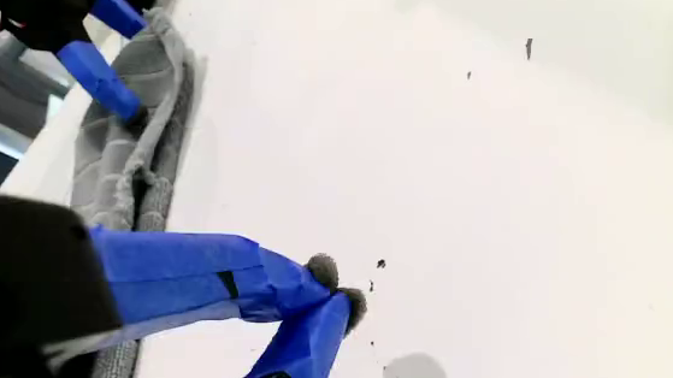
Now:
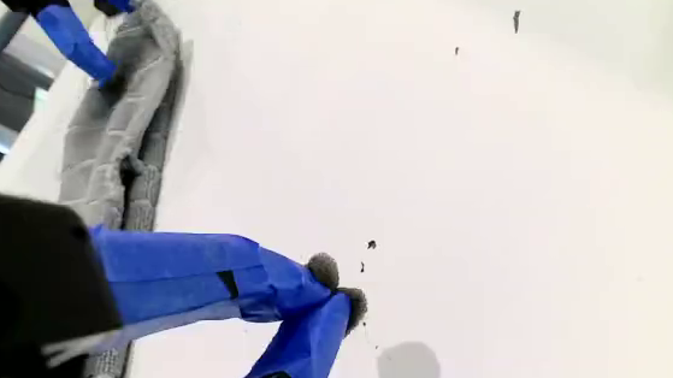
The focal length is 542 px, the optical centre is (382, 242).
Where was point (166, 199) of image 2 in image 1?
[176, 210]
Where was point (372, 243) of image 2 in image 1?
[382, 263]
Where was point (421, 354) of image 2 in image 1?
[428, 366]
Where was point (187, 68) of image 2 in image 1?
[200, 83]
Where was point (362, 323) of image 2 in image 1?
[369, 338]
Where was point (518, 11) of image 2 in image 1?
[530, 39]
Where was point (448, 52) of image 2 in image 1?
[460, 76]
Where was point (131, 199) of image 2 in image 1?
[142, 211]
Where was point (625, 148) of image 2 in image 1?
[632, 174]
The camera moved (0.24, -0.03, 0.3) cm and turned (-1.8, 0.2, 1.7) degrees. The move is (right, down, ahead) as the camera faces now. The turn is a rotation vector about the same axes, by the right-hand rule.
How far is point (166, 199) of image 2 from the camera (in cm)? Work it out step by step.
Same point in image 1: (176, 210)
Lens distortion: small
Corrected for the turn = (176, 210) rotated by (1.8, -0.2, -1.7) degrees = (172, 199)
Shift in x = 172 - 166 = 6 px, too small to triangulate
Estimated depth ≈ 31.3 cm
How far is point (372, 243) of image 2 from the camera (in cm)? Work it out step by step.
Same point in image 1: (382, 263)
Lens distortion: small
Corrected for the turn = (382, 263) rotated by (1.8, -0.2, -1.7) degrees = (380, 246)
Shift in x = 380 - 372 = 8 px, too small to triangulate
Estimated depth ≈ 19.2 cm
